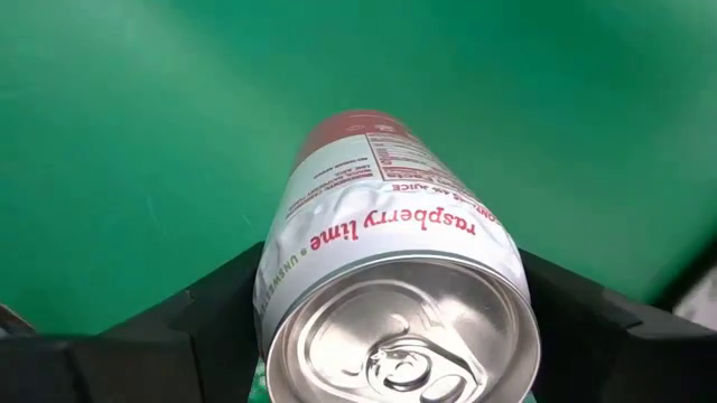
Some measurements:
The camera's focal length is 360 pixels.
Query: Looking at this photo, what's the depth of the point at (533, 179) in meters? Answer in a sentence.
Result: The range from the camera to the point at (533, 179) is 0.317 meters.
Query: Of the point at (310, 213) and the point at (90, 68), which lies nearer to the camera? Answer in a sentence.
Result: For the point at (310, 213) versus the point at (90, 68), closer to the camera is the point at (310, 213).
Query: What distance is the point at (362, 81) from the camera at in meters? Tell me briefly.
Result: The depth of the point at (362, 81) is 0.320 meters.
